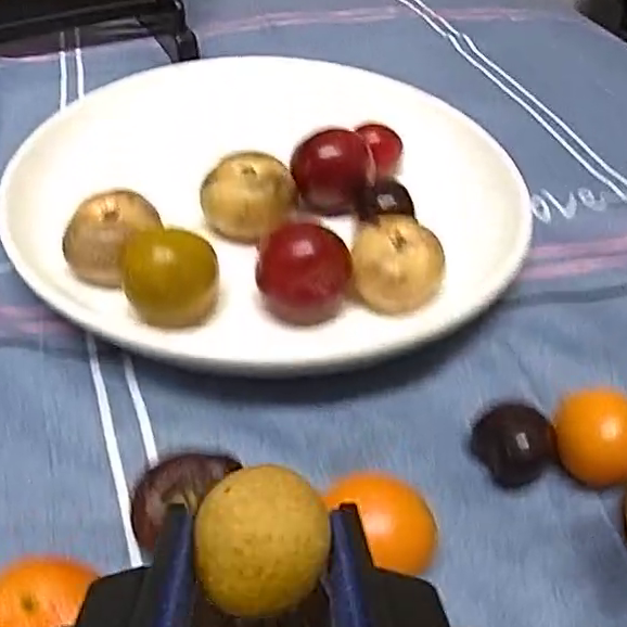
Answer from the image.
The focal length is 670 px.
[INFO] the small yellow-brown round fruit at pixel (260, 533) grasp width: 2.3 cm.
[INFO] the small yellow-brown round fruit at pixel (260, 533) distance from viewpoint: 10.7 cm.
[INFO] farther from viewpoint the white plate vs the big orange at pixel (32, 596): The white plate.
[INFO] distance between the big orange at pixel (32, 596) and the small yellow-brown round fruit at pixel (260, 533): 9.3 cm.
